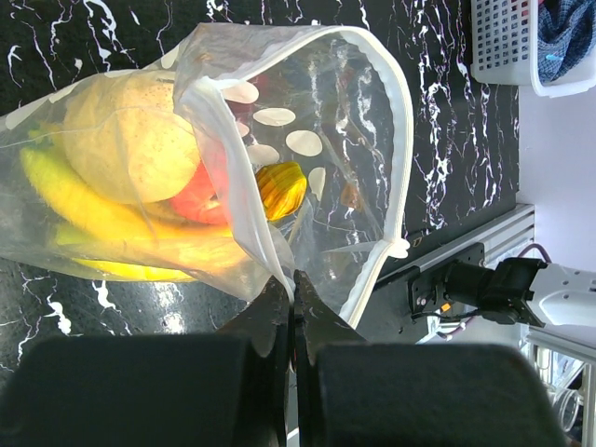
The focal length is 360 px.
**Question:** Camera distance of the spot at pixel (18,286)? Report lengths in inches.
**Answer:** about 10.5 in

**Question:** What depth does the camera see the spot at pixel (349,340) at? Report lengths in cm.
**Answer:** about 7.9 cm

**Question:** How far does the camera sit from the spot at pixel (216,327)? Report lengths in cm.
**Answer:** about 36.6 cm

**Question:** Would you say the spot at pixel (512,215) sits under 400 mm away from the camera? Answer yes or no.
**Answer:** no

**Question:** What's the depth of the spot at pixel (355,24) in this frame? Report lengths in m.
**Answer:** about 0.419 m

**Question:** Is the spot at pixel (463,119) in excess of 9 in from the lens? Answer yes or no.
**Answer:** yes

